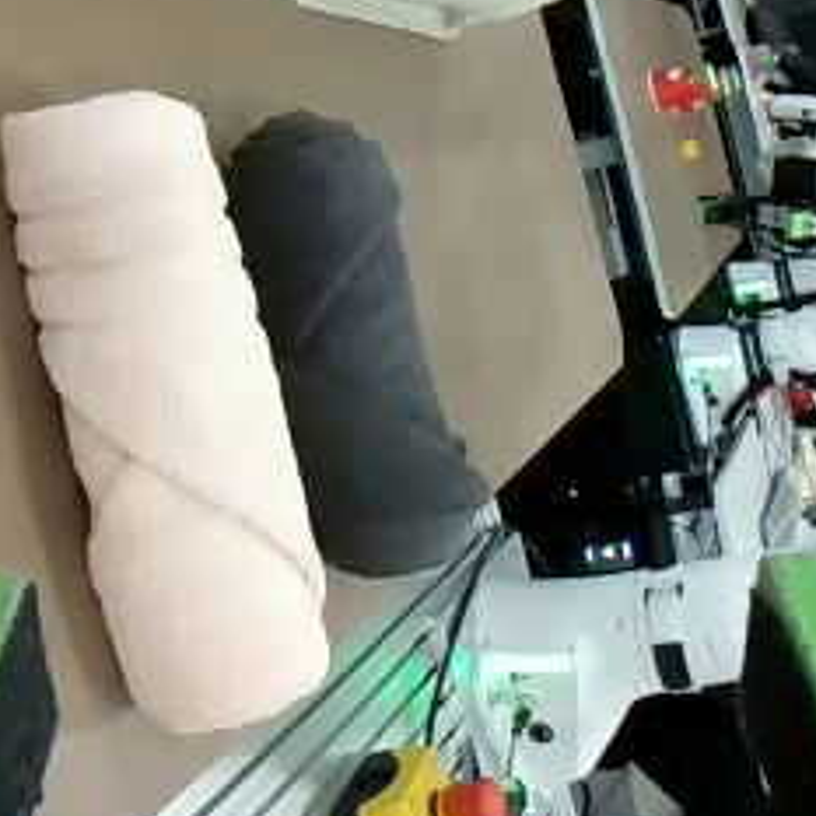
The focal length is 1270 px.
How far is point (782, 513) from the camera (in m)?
2.501
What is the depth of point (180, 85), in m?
0.565
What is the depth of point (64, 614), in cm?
41.2
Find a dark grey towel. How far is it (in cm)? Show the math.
Pixel: (393, 488)
Endpoints: (296, 112), (417, 569)
Apparent span = √((417 − 296)² + (569 − 112)²) = 473 px
Actual span ≈ 20.8 cm
Depth = focal length × actual span ÷ apparent span = 1270 × 20.8 ÷ 473 = 55.8 cm
